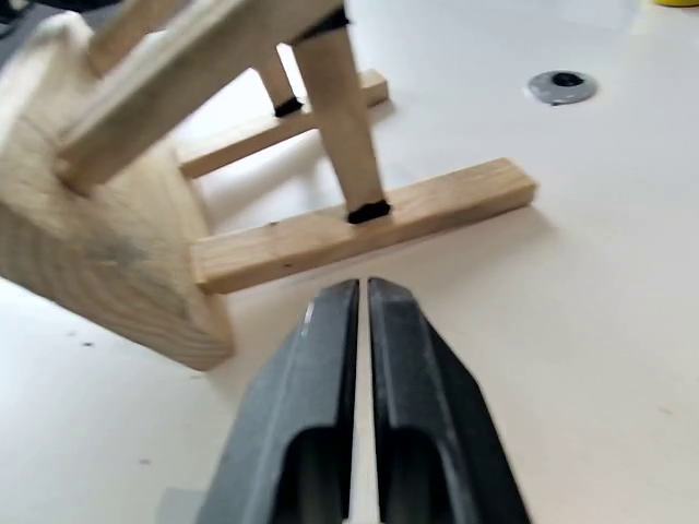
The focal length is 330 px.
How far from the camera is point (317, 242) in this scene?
0.197 m

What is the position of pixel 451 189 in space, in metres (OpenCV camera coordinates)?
(0.061, -0.056, 0.206)

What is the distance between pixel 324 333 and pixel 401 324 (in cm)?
1.6

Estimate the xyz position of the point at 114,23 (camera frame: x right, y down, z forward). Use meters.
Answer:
(-0.157, -0.168, 0.214)

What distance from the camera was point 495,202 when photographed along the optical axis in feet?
0.667

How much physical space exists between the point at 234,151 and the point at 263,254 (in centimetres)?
13.8

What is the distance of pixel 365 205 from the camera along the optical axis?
0.196 meters

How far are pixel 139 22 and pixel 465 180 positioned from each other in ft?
0.779

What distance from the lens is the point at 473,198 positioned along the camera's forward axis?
0.200 m

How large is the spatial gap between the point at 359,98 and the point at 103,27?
0.650ft

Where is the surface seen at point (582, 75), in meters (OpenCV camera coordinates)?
(0.210, -0.187, 0.303)

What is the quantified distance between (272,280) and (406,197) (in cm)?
9.8

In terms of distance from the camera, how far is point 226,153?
0.283 meters

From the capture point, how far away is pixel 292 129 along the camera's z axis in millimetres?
290

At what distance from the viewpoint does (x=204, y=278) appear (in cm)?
19.2

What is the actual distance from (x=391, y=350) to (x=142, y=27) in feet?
0.916

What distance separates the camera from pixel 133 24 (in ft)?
0.707

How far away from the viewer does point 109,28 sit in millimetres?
215
